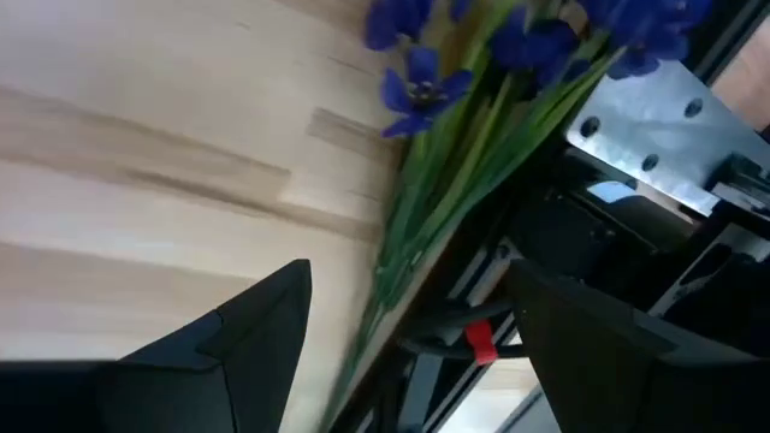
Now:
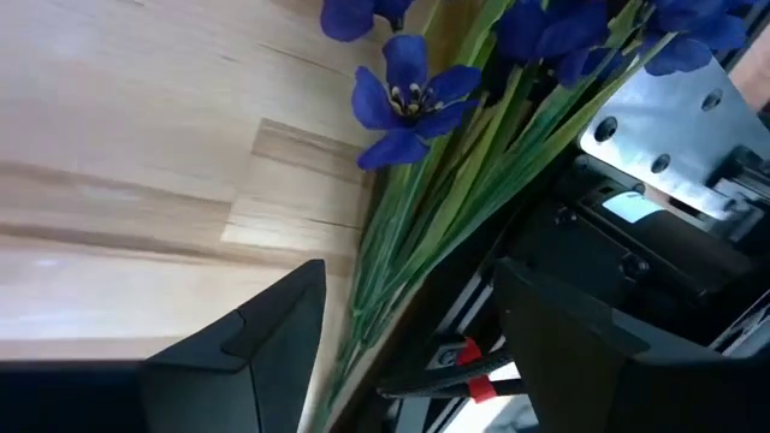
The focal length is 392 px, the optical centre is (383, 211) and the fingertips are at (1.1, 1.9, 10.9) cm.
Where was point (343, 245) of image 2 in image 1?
[372, 214]
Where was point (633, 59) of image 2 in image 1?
[599, 68]
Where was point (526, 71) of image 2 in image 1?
[515, 78]
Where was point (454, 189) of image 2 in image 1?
[462, 169]
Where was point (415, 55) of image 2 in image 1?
[429, 62]
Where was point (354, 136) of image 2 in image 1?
[381, 123]
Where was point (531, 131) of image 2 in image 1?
[521, 124]
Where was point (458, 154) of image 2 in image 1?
[467, 141]
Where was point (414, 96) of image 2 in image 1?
[426, 90]
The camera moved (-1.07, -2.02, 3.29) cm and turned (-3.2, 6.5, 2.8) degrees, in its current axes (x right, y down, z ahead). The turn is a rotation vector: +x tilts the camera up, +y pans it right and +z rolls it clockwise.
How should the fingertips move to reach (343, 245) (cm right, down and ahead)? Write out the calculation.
Same point in image 1: (372, 214)
Lens distortion: small
With the camera's turn undone = (372, 214) rotated by (3.2, -6.5, -2.8) degrees = (327, 194)
Shift in y = 194 - 245 = -51 px
Pixels from centre = 194 - 211 = -17 px
Depth = (focal length * move down - pixels from centre * move ahead) / shift = (392 * (-2.02) - (-17) * 3.29) / (-51) = (-791.84 - (-55.93)) / (-51) = -735.91 / (-51) = 14.4 cm
Right of the camera = (x - centre x) * depth / focal length = (343 - 383) * 14.4 / 392 = -1.5 cm
Down from the camera = (y - centre y) * depth / focal length = (245 - 211) * 14.4 / 392 = 1.2 cm
From the fingertips = (right, down, depth) - fingertips = (-1.5, 1.2, 14.4) - (1.1, 1.9, 10.9) = (-2.6, -0.7, 3.5) cm
Between the fingers? no
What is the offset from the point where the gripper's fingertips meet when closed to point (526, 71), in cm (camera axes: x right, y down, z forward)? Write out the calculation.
Same point in image 1: (515, 78)
Lens distortion: small
With the camera's turn undone = (515, 78) rotated by (3.2, -6.5, -2.8) degrees = (462, 52)
Shift in x = 462 - 526 = -64 px
Pixels from centre = 462 - 383 = 79 px
Depth = (focal length * move right - pixels from centre * move ahead) / shift = (392 * (-1.07) - 79 * 3.29) / (-64) = (-419.44 - 259.91) / (-64) = -679.35 / (-64) = 10.6 cm
Right of the camera = (x - centre x) * depth / focal length = (526 - 383) * 10.6 / 392 = 3.9 cm
Down from the camera = (y - centre y) * depth / focal length = (71 - 211) * 10.6 / 392 = -3.8 cm
From the fingertips = (right, down, depth) - fingertips = (3.9, -3.8, 10.6) - (1.1, 1.9, 10.9) = (2.8, -5.7, -0.3) cm
Between the fingers? no
